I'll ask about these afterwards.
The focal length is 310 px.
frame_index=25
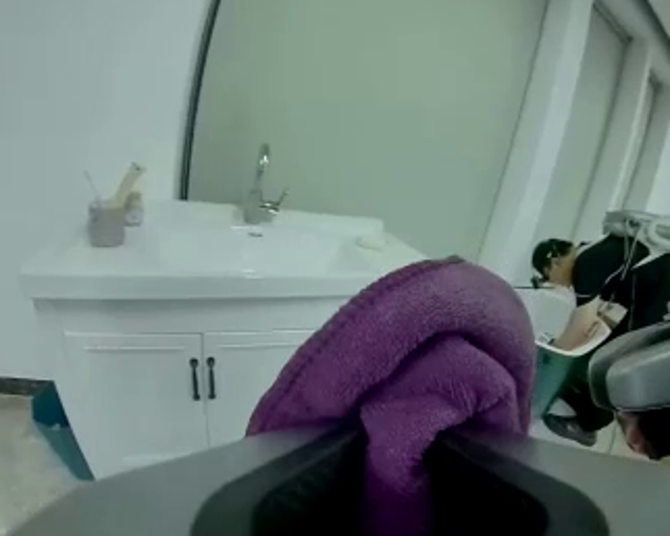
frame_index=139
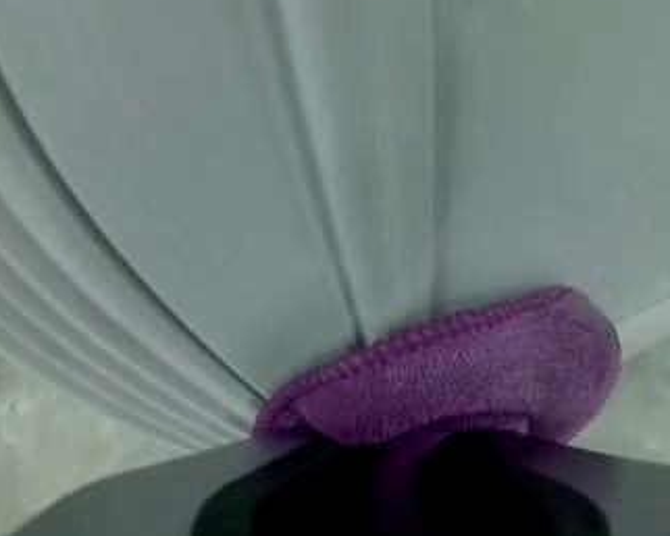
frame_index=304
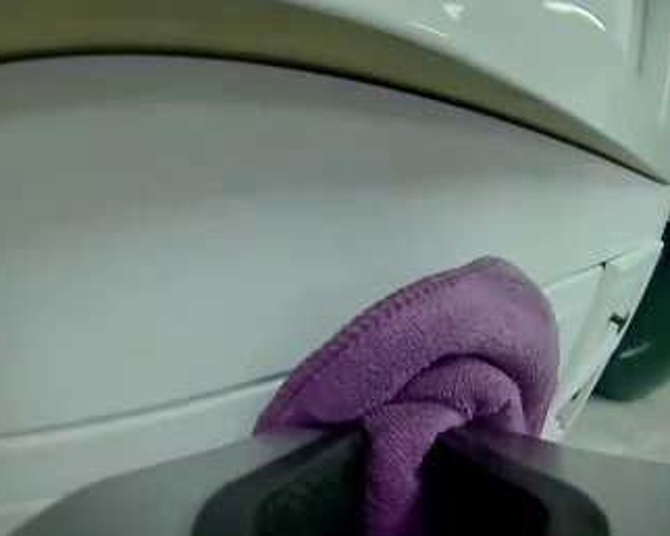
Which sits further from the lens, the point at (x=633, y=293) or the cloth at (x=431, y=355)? The point at (x=633, y=293)
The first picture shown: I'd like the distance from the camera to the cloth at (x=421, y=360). About 89 millimeters
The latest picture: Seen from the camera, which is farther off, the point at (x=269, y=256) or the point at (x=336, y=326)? The point at (x=336, y=326)
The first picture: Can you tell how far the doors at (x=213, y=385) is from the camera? About 700 millimeters
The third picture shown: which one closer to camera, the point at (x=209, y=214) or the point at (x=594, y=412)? The point at (x=209, y=214)
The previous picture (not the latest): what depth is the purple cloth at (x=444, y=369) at About 87 millimeters
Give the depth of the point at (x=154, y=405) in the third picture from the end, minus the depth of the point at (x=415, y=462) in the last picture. 592 millimeters
